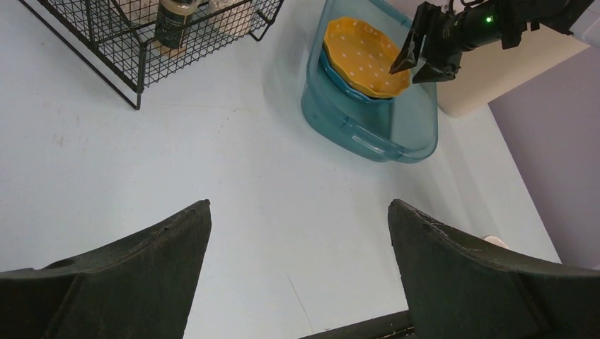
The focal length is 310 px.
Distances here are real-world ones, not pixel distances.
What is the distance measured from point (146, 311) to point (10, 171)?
0.314m

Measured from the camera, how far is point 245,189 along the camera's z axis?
0.398 meters

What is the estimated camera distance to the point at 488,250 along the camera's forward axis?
8.5cm

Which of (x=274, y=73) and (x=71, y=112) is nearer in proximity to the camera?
(x=71, y=112)

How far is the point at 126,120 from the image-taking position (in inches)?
14.25

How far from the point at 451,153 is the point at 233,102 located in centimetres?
47.8

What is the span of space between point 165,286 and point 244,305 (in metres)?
0.269

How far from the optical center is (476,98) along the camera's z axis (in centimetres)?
65.4

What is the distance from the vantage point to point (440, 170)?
61.6cm

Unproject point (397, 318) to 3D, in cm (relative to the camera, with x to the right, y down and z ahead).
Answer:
(13.5, 21.3, 43.0)

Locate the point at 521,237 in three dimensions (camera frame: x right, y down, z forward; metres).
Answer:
(0.481, 0.149, 0.660)

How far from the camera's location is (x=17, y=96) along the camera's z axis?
12.56 inches

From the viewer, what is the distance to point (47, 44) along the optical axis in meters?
0.354

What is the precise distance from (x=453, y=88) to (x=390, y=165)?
0.877 feet

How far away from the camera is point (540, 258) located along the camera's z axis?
664 millimetres

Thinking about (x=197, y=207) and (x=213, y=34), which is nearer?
(x=197, y=207)

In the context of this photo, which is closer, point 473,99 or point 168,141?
point 168,141

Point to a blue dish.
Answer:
(337, 78)
